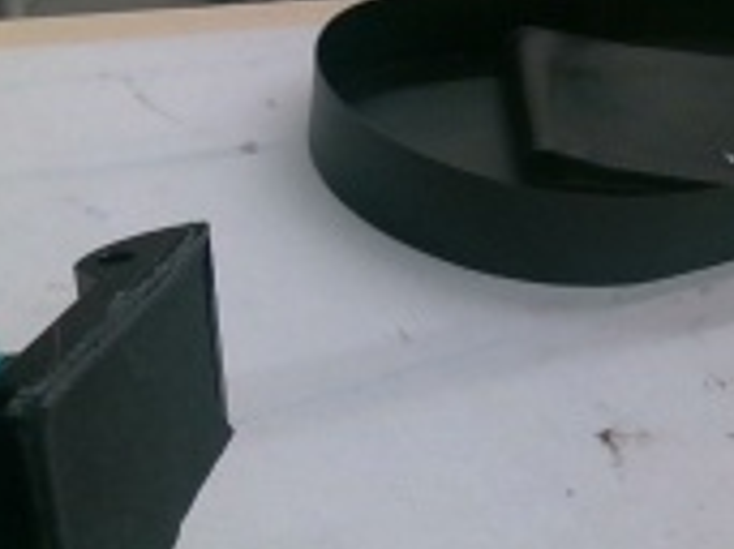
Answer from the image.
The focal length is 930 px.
[request] What's the range from the camera to the spot at pixel column 542, row 195? A rough figure will do.
[reply] 245 mm
[request] What's the z-distance of the spot at pixel column 547, row 486 from the camera? A rough figure will do.
[reply] 201 mm
[request] At what distance from the camera does the spot at pixel column 126, row 315 appear? A rough figure will do.
[reply] 84 mm
